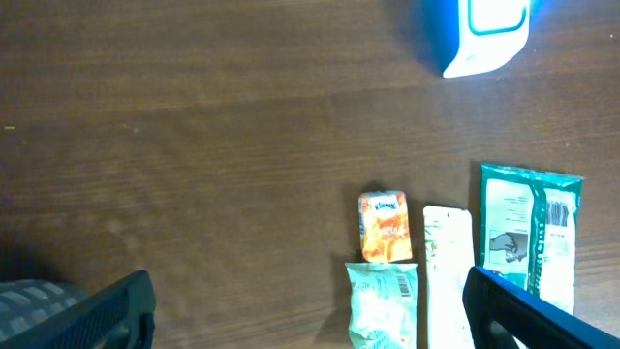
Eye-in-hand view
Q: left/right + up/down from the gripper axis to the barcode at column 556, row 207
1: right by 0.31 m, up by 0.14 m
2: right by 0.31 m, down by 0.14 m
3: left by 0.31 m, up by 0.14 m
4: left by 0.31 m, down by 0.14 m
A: 2
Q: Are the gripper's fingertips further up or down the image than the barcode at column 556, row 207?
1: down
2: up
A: 1
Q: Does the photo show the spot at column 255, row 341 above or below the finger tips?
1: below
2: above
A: 1
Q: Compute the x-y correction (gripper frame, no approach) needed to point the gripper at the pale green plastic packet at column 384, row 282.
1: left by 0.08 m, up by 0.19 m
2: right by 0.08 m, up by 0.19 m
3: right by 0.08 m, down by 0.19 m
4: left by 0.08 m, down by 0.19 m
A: 3
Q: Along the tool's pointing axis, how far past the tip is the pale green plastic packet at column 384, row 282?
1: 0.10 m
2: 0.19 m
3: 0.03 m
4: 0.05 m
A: 2
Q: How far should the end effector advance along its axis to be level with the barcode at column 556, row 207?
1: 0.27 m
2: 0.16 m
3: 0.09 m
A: 1
